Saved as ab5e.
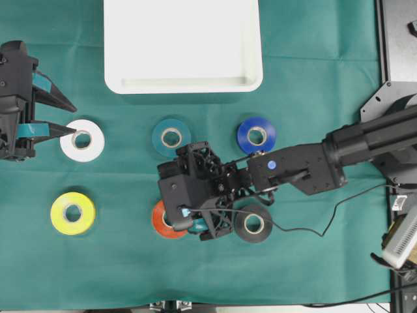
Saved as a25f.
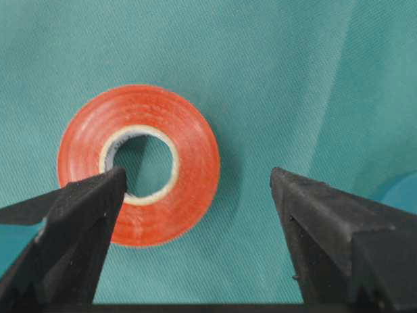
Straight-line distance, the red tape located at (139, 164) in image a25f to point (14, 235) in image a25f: 13.1 cm.
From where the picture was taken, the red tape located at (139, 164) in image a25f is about 21.7 cm away.
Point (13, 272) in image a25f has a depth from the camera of 7.7 cm.
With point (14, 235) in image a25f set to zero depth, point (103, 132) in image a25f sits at 11.3 cm.
